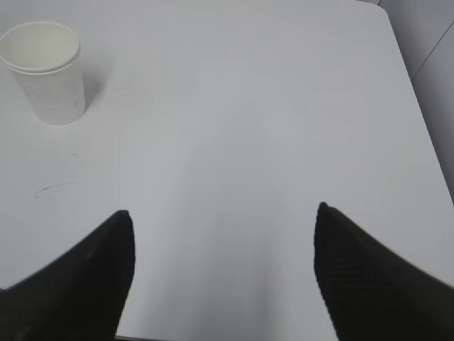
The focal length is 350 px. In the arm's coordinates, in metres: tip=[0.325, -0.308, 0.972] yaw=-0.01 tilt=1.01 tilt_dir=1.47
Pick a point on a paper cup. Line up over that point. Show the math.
Paper cup: at (40, 51)
Spot straight below the gripper: (186, 323)
Gap right in the picture ≈ -0.169 m
Gap up in the picture ≈ 0.252 m
Picture right, in the arm's axes = (cos(yaw), sin(yaw)) = (cos(-0.01), sin(-0.01)) = (1.000, -0.010)
Picture up, in the arm's axes = (-sin(yaw), cos(yaw)) = (0.010, 1.000)
Move = gap right × picture right + gap up × picture up = -0.169 × (1.000, -0.010) + 0.252 × (0.010, 1.000) = (-0.166, 0.254) m
Target = tip + move = (0.325, -0.308) + (-0.166, 0.254) = (0.159, -0.054) m
Length of the move = √((-0.166)² + 0.254²) = 0.303 m
Already lined up (within 0.02 m)? 0.303 ≥ 0.02, so no
